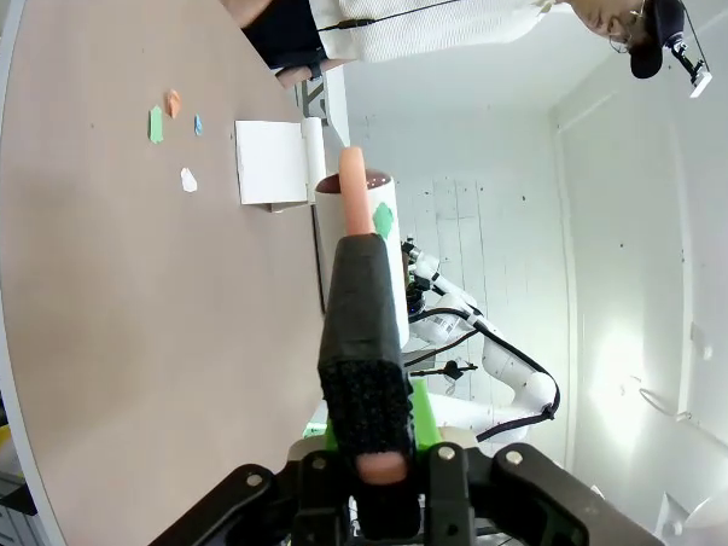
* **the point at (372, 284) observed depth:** 11.9cm
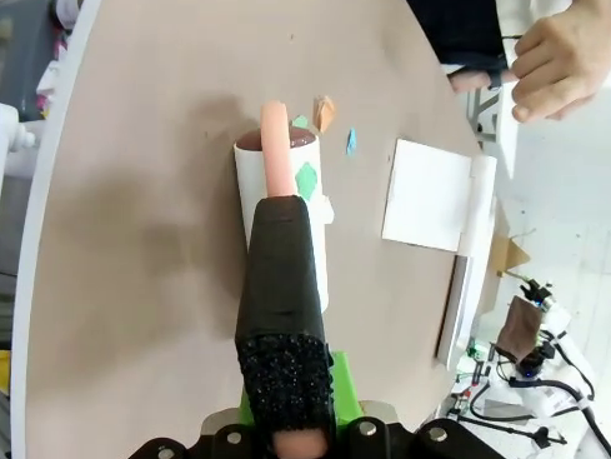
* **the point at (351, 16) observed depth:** 33.1cm
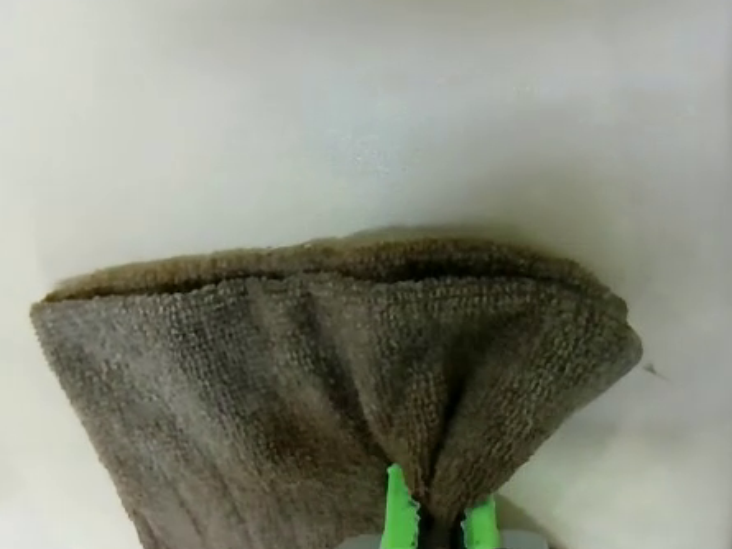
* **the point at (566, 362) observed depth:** 12.1cm
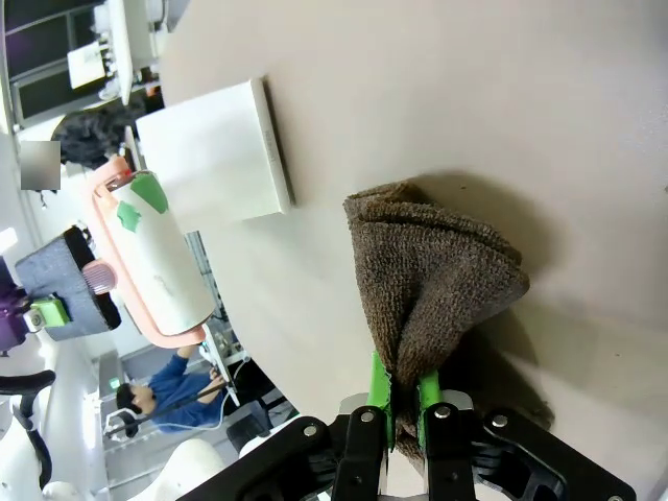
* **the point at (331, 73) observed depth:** 19.3cm
